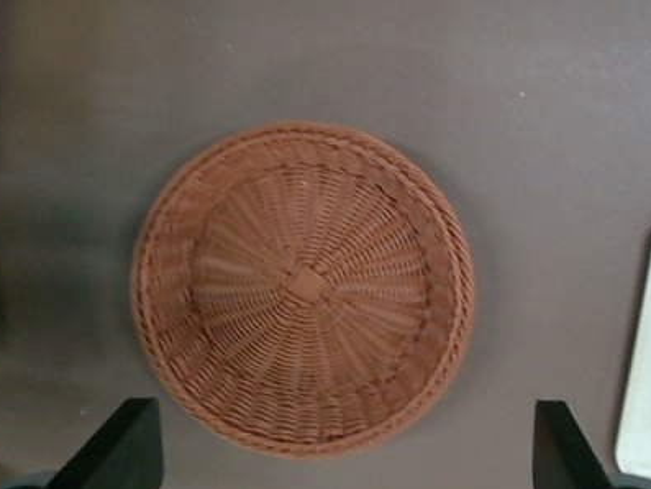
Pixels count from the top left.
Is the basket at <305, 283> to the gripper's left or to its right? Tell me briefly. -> It's left for the basket at <305, 283>.
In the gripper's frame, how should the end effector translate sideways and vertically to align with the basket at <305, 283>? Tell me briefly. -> Move 7.1 cm to the left and 8.7 cm down.
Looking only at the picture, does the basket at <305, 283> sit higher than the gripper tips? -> Yes.
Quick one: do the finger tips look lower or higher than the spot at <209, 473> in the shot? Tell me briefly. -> In the shot, the finger tips appear higher than the spot at <209, 473>.
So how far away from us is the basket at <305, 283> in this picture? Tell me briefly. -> I'd say 58.0 cm.
